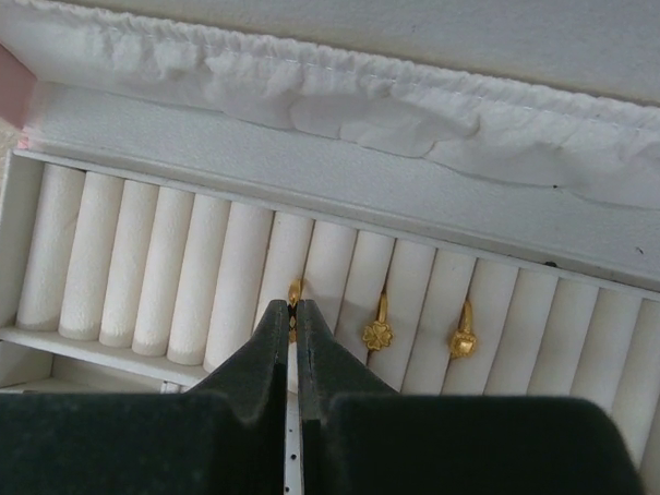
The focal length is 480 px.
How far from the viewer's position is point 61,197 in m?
0.15

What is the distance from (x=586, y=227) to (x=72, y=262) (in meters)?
0.17

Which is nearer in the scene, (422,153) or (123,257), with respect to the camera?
(422,153)

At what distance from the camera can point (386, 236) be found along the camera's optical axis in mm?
155

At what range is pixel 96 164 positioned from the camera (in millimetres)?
147

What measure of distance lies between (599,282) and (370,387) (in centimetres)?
10.6

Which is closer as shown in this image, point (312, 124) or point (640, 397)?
point (312, 124)

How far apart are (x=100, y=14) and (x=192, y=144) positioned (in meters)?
0.05

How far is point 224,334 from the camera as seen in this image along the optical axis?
157 mm

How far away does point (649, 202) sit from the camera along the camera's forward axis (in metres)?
0.14

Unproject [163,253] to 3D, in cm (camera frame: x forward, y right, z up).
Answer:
(15.8, -5.7, -0.2)

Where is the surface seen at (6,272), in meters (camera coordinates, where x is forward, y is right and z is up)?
(0.149, -0.107, -0.008)

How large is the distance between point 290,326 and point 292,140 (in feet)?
0.19

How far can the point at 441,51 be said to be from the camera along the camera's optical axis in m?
0.10

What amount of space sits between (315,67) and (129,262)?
0.10 metres

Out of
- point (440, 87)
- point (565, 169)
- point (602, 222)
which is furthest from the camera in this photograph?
point (602, 222)

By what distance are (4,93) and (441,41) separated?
124 millimetres

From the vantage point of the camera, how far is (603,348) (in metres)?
0.16

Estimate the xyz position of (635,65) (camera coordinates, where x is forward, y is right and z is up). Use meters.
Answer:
(0.087, 0.053, 0.032)

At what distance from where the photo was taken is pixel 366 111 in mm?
118

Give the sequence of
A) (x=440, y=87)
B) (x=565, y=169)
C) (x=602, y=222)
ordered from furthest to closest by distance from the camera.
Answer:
(x=602, y=222) > (x=565, y=169) > (x=440, y=87)

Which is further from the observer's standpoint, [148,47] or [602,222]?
[602,222]

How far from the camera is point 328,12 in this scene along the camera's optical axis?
0.09 metres
